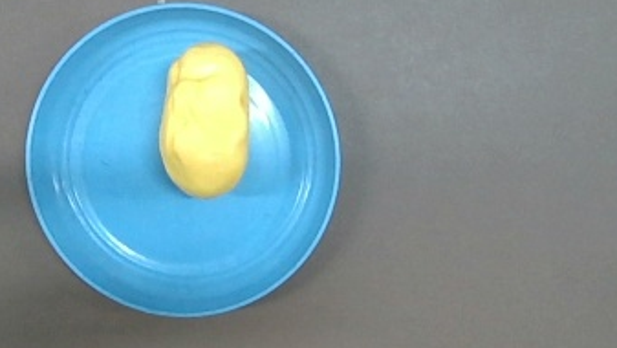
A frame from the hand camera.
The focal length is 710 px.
Lit by the same flash from equal distance, which of the plate at <101, 209> or the potato would block less of the light?
The potato.
A tally swapped the sizes of the two items. Which item, the plate at <101, 209> or the potato, did it record as the large one?
The potato.
Should the camera swing right or left to carry the potato away from the centre of the view?
Right.
